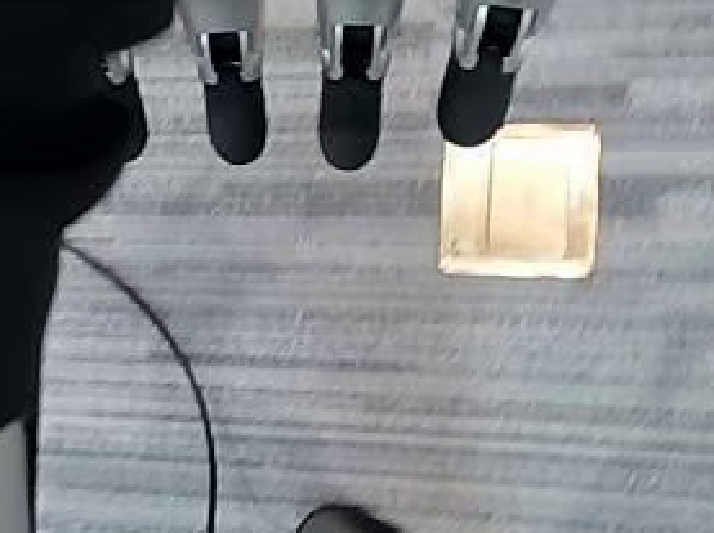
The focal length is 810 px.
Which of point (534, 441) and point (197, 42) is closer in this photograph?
point (197, 42)

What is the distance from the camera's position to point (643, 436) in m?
0.580

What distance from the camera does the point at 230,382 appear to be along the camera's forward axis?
60.3 centimetres

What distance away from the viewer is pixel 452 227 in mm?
601

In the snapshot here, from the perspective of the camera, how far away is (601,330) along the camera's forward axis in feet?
1.937

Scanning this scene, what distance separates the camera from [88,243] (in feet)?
2.059

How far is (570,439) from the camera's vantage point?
0.582 m

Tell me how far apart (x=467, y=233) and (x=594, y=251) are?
88 millimetres

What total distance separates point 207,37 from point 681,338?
1.669ft

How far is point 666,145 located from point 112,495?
0.475 m

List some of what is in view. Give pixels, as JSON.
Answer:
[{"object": "metal floor plate", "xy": [519, 199]}]

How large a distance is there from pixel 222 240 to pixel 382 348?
14.6 cm

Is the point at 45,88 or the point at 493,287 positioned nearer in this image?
the point at 45,88

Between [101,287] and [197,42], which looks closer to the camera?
[197,42]

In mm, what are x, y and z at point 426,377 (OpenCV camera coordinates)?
(50, 81, 590)

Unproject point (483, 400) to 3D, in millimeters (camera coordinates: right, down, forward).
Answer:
(90, 97, 588)

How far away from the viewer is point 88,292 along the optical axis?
2.033ft

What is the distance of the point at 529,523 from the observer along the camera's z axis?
0.577 metres
